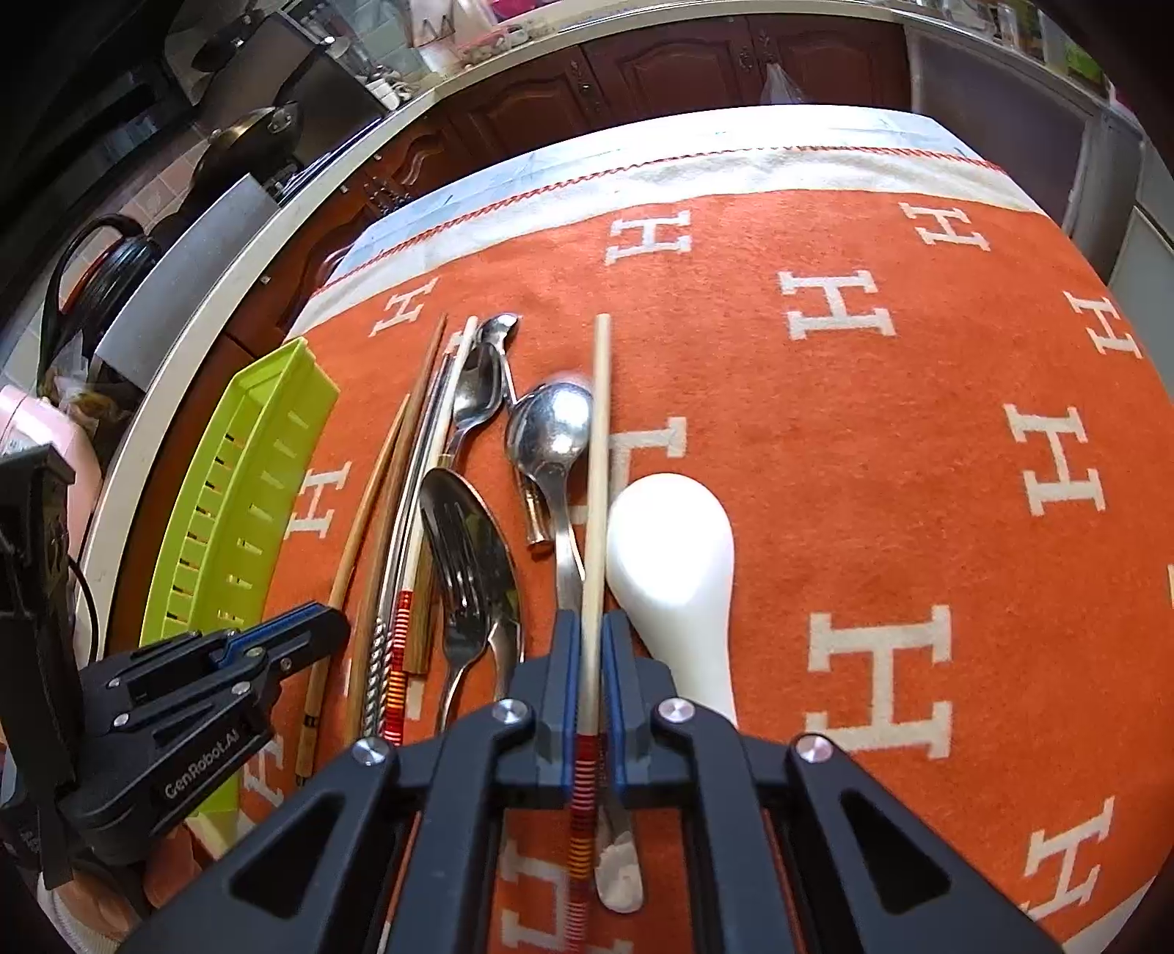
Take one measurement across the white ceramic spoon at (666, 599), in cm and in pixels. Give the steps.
True size ≈ 3.2 cm
Opposite edges: (617, 600), (732, 598)
Apparent size = √((732 - 617)² + (600 - 598)²) = 115 px
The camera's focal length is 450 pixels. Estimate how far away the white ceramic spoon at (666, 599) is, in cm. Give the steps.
Distance from the camera = focal length × true size / apparent size = 450 × 3.2 / 115 = 12.5 cm
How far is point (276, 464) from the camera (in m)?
0.214
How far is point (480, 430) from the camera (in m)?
0.191
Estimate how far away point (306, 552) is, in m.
0.205
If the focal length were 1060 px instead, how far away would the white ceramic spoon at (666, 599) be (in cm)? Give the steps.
Distance from the camera = focal length × true size / apparent size = 1060 × 3.2 / 115 = 29.5 cm
